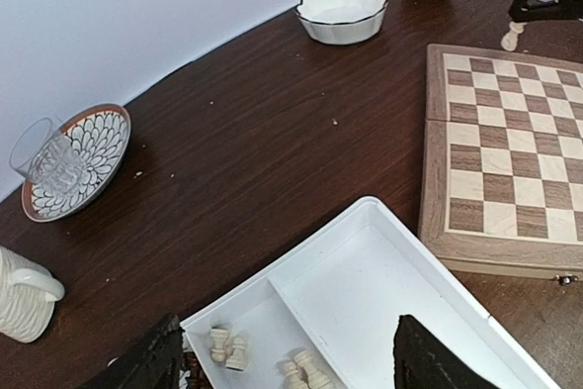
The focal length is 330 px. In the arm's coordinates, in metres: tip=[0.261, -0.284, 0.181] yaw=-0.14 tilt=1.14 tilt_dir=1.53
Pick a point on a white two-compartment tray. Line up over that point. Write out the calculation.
White two-compartment tray: at (332, 298)
Spot straight below the gripper: (331, 369)
Error right in the picture ≈ 0.002 m
Error up in the picture ≈ 0.060 m
Picture right, in the arm's axes = (cos(yaw), sin(yaw)) = (cos(-0.14), sin(-0.14)) = (0.990, -0.140)
Picture up, in the arm's axes = (-sin(yaw), cos(yaw)) = (0.140, 0.990)
Move = error right * picture right + error up * picture up = 0.002 * (0.990, -0.140) + 0.060 * (0.140, 0.990) = (0.010, 0.059) m
Target = tip + move = (0.261, -0.284) + (0.010, 0.059) = (0.271, -0.225) m
Length of the move = sqrt(0.010^2 + 0.059^2) = 0.060 m
Lined up to begin with (within 0.02 m)? 0.060 >= 0.02, so no
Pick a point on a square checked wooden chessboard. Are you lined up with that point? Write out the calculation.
Square checked wooden chessboard: at (508, 191)
Spot straight below the gripper: (331, 369)
Error right in the picture ≈ 0.167 m
Error up in the picture ≈ 0.121 m
Picture right, in the arm's axes = (cos(yaw), sin(yaw)) = (cos(-0.14), sin(-0.14)) = (0.990, -0.140)
Picture up, in the arm's axes = (-sin(yaw), cos(yaw)) = (0.140, 0.990)
Move = error right * picture right + error up * picture up = 0.167 * (0.990, -0.140) + 0.121 * (0.140, 0.990) = (0.182, 0.096) m
Target = tip + move = (0.261, -0.284) + (0.182, 0.096) = (0.443, -0.188) m
Length of the move = sqrt(0.182^2 + 0.096^2) = 0.206 m
Lined up (within 0.02 m)? 0.206 >= 0.02, so no
